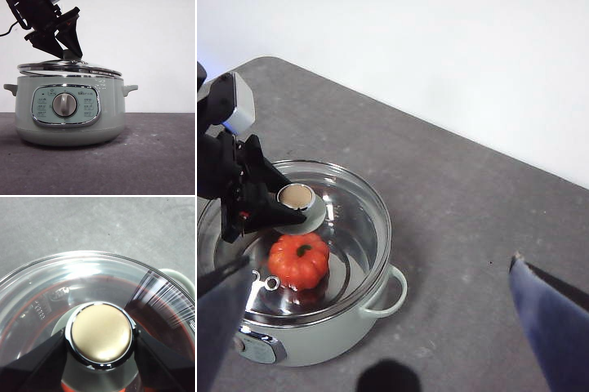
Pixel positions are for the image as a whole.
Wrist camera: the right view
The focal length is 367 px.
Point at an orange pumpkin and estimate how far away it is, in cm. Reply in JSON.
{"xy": [298, 259], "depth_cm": 47.2}
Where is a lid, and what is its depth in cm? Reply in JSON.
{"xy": [352, 212], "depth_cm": 54.1}
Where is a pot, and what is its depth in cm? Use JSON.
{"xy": [318, 336], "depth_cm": 41.4}
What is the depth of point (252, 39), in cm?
103.1
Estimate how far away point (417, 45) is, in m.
0.77
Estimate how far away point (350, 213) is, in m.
0.54
